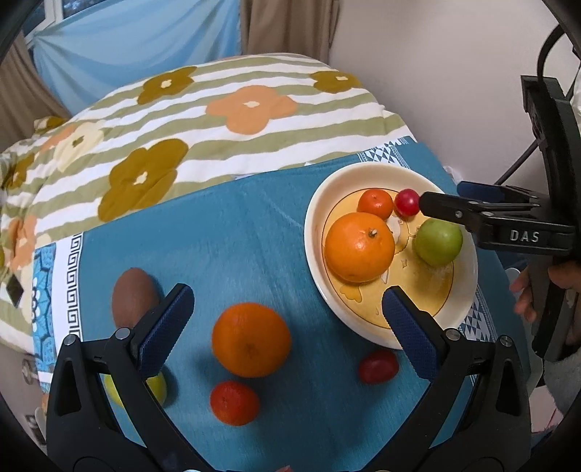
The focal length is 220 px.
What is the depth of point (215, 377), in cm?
14.6
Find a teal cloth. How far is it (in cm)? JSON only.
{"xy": [231, 240], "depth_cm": 21.3}
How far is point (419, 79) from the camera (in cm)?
63.3
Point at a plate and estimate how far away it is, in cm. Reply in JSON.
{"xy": [445, 292], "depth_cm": 18.9}
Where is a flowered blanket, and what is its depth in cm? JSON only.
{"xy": [170, 135], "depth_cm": 54.5}
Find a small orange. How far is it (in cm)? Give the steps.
Pixel: (360, 246)
Edge pixels: (359, 212), (359, 283)
Span in the image = 283 - 212 = 71 px
Actual span ≈ 5.7 cm
Distance from the camera = focal length × actual span / span in the image = 220 × 5.7 / 71 = 17.7 cm
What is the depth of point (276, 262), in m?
0.204
